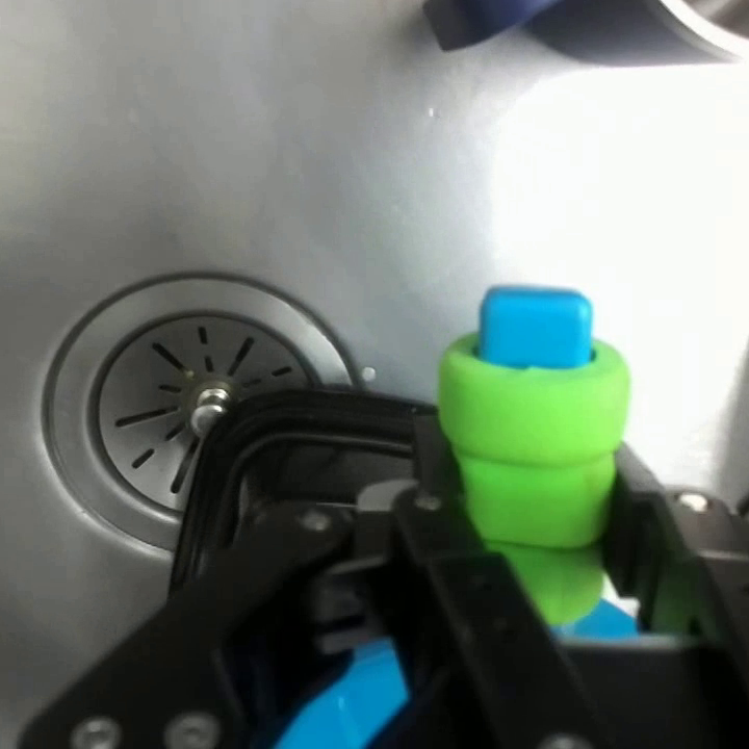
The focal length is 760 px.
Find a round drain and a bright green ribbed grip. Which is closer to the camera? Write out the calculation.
Round drain: pixel (168, 355), depth ≈ 27.0 cm
Bright green ribbed grip: pixel (533, 419), depth ≈ 13.6 cm
Depths: 13.6 < 27.0
Closer to the camera: bright green ribbed grip
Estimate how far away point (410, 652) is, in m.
0.11
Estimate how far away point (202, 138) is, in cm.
24.3
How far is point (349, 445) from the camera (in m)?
0.27
